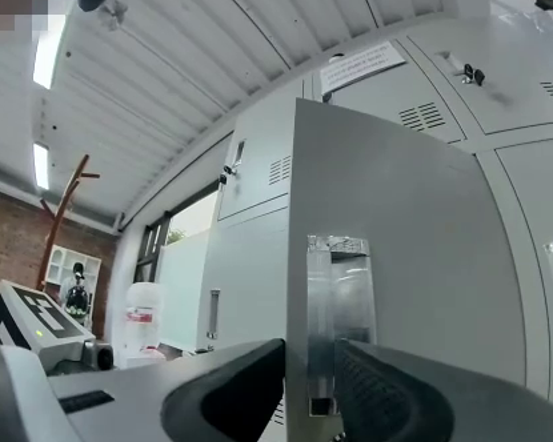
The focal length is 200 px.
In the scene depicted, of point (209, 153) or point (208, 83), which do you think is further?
point (209, 153)

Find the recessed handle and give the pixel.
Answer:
(339, 302)

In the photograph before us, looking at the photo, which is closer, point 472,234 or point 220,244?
point 472,234

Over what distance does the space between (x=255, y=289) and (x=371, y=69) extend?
55.3cm

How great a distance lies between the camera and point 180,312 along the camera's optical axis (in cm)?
193.0

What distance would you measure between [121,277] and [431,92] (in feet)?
13.917

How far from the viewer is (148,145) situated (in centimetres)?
223.9

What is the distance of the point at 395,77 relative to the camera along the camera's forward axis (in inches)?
13.37

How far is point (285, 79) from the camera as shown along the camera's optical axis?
1.427 metres

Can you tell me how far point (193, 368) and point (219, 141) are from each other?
2.142 m

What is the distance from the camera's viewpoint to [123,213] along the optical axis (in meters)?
3.792

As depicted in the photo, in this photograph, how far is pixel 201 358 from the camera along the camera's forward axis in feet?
0.240

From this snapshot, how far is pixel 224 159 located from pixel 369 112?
191.0cm

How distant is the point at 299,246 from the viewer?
123 millimetres

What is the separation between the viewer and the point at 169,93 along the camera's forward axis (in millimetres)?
1659

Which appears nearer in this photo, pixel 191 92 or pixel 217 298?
pixel 217 298

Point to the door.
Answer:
(413, 234)

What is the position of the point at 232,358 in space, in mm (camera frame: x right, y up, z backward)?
(-20, -58, -74)

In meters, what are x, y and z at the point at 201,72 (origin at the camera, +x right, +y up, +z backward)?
(-0.655, 1.248, -1.500)
